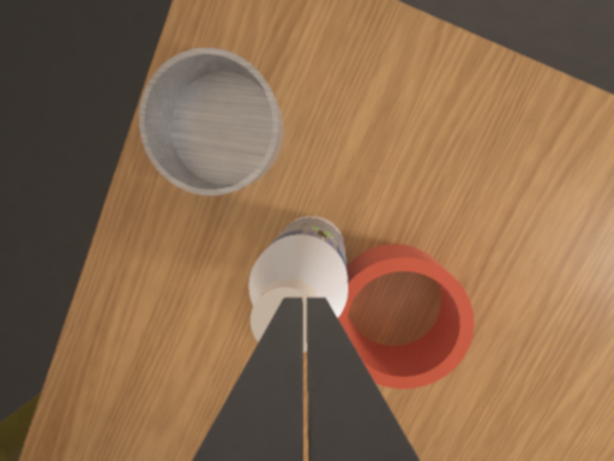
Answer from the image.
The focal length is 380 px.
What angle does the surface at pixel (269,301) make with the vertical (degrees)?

~89 degrees

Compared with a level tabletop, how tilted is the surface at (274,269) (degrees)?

~66 degrees

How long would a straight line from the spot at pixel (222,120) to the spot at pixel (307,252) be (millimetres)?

~155 mm

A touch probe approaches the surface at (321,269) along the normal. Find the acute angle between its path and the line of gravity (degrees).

~66 degrees

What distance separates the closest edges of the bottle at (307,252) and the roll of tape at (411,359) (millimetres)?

~5 mm

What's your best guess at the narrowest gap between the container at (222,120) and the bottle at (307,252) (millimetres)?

~40 mm

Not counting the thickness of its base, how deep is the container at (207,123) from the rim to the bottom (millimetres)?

~37 mm

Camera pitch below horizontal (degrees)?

~80 degrees

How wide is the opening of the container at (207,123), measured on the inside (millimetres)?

~89 mm

